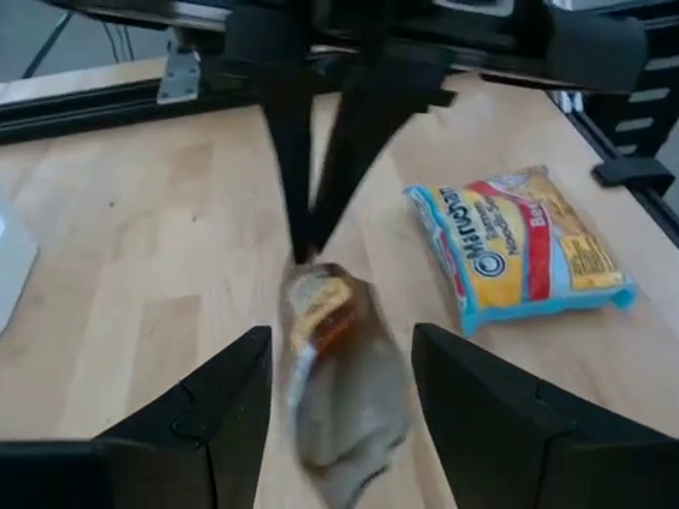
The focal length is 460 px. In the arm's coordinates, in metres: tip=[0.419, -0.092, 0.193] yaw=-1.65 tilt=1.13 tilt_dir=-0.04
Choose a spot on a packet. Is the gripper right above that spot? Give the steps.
Packet: pixel (529, 267)
Where the gripper would land: (341, 371)
Error right in the image: about 0.131 m
Error up in the image: about 0.146 m
Image right, in the arm's axes = (cos(yaw), sin(yaw)) = (cos(-1.65), sin(-1.65)) = (-0.079, -0.997)
Image up, in the arm's axes = (-sin(yaw), cos(yaw)) = (0.997, -0.079)
Move = error right * image right + error up * image up = 0.131 * (-0.079, -0.997) + 0.146 * (0.997, -0.079) = (0.135, -0.142) m
Target = tip + move = (0.419, -0.092) + (0.135, -0.142) = (0.554, -0.234) m
Length of the move = sqrt(0.135^2 + (-0.142)^2) = 0.196 m
Lined up (within 0.02 m)? 0.196 >= 0.02, so no
